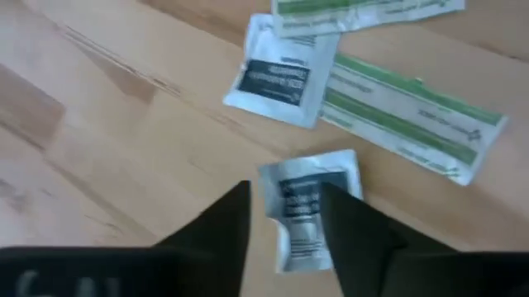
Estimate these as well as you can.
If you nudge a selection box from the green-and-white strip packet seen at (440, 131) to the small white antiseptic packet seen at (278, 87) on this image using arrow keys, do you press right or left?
Left.
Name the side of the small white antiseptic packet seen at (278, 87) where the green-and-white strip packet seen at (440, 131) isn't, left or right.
Left.
